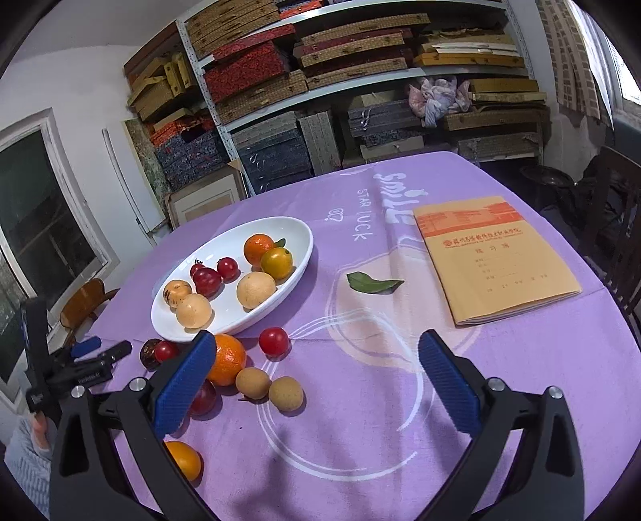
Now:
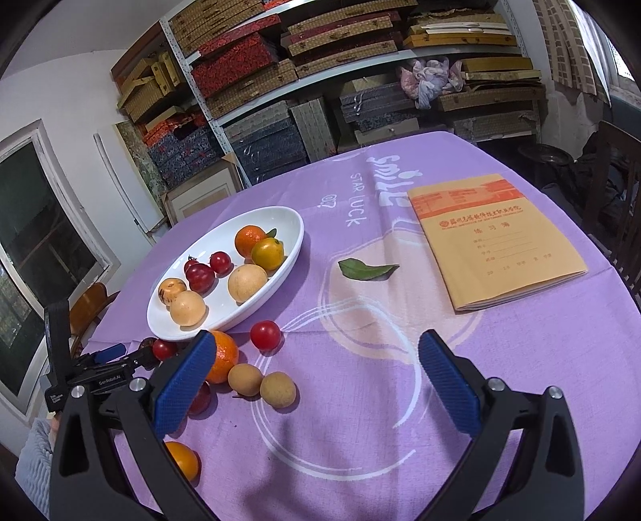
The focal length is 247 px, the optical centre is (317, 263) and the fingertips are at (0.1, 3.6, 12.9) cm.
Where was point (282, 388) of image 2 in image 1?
[291, 392]
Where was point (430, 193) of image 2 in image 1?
[435, 213]
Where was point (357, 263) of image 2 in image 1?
[365, 277]
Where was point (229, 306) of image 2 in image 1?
[237, 311]
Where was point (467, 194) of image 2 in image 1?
[471, 215]
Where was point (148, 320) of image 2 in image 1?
[152, 321]
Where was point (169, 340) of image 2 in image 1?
[173, 341]
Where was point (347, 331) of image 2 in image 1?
[353, 340]
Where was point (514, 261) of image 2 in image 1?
[512, 280]
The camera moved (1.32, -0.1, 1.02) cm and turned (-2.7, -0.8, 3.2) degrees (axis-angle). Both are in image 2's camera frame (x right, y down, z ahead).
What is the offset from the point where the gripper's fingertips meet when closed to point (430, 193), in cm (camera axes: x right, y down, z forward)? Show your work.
Match in image 1: (435, 213)
Lens distortion: too large to triangulate
Depth ≈ 29.4 cm
Right of the camera ≈ 15.1 cm
Down from the camera ≈ -9.3 cm
From the fingertips = (right, down, depth) - fingertips = (15.1, -9.3, 29.4) - (0.1, 3.6, 12.9) = (15.0, -12.9, 16.5) cm
Would the fingertips close on that exact spot? no
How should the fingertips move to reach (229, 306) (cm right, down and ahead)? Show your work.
Match in image 1: (237, 311)
Lens distortion: small
Corrected for the turn = (237, 311) rotated by (2.7, 0.8, -3.2) degrees = (244, 303)
Parallax in x = 244 - 229 = 15 px
Pixels from centre = 244 - 317 = -73 px
Depth = (focal length * move right - pixels from centre * move ahead) / parallax = (247 * 1.32 - (-73) * 1.02) / 15 = (326.04 - (-74.46)) / 15 = 400.5 / 15 = 26.7 cm
Right of the camera ≈ -10.0 cm
Down from the camera ≈ 4.9 cm
From the fingertips = (right, down, depth) - fingertips = (-10.0, 4.9, 26.7) - (0.1, 3.6, 12.9) = (-10.1, 1.3, 13.8) cm
Would the fingertips close on that exact spot? no
